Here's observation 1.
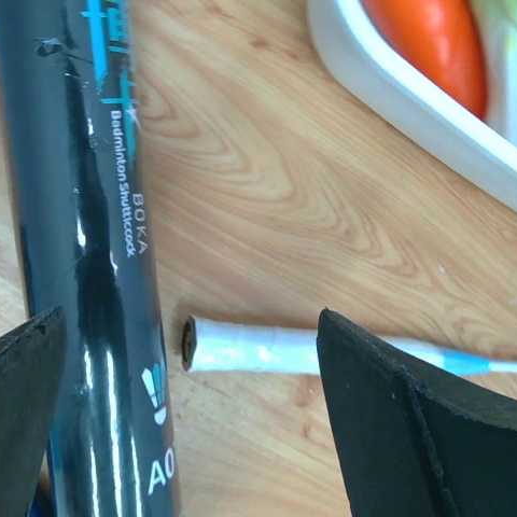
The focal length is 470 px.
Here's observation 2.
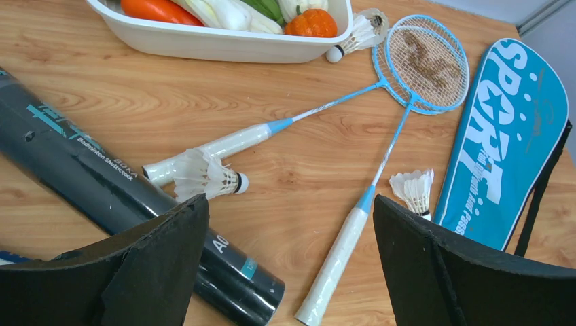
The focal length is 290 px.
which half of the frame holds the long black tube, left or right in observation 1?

left

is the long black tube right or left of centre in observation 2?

left

